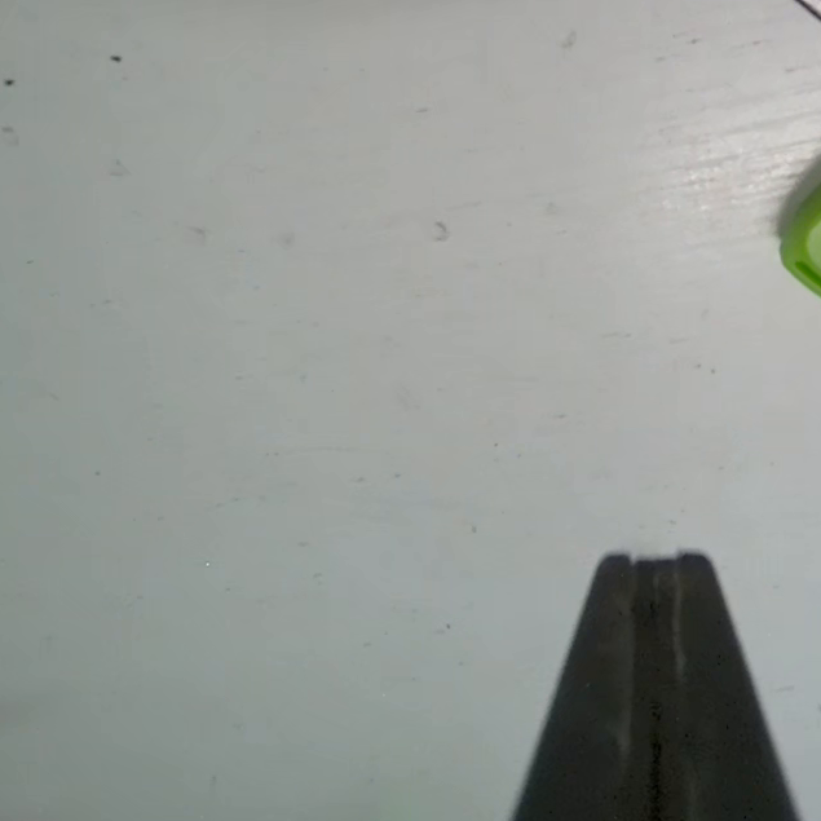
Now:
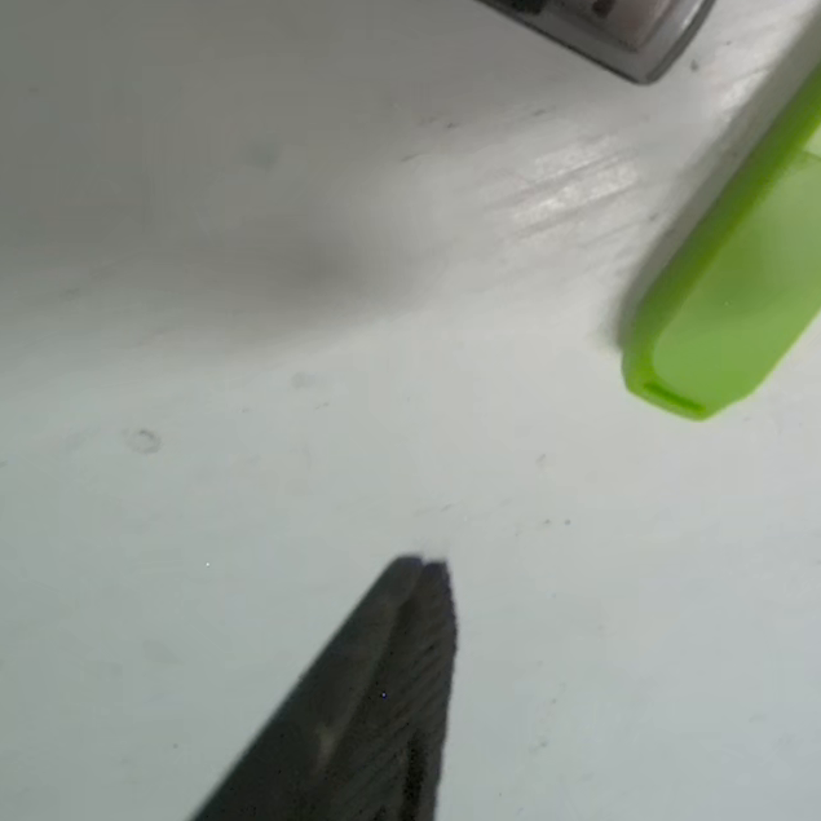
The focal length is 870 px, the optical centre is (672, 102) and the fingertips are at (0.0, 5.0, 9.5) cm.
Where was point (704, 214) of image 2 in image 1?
out of view
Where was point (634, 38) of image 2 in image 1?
out of view
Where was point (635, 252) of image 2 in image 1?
[804, 163]
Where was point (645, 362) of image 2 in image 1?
[800, 245]
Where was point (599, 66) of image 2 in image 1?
[808, 12]
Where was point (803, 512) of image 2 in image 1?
out of view
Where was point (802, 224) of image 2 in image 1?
out of view
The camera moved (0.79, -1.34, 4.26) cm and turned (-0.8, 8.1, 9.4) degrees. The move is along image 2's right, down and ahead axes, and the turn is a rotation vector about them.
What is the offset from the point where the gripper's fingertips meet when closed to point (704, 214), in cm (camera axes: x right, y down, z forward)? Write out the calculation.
Match in image 1: out of view, so can't triangulate
Depth by eye: about 11.8 cm
Right of the camera = (x - centre x) * depth / focal length = (704 - 672) * 11.8 / 870 = 0.4 cm
Down from the camera = (y - centre y) * depth / focal length = (214 - 102) * 11.8 / 870 = 1.5 cm
Offset = (right, down, depth) - fingertips = (0.4, 1.5, 11.8) - (0.0, 5.0, 9.5) = (0.4, -3.5, 2.3) cm
Is that point where the fingertips would close? no
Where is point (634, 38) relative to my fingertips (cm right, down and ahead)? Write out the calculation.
Match in image 1: out of view, so can't triangulate
Depth by eye: about 9.7 cm
Right of the camera = (x - centre x) * depth / focal length = (634 - 672) * 9.7 / 870 = -0.4 cm
Down from the camera = (y - centre y) * depth / focal length = (38 - 102) * 9.7 / 870 = -0.7 cm
Offset = (right, down, depth) - fingertips = (-0.4, -0.7, 9.7) - (0.0, 5.0, 9.5) = (-0.4, -5.7, 0.2) cm
Is that point where the fingertips would close? no
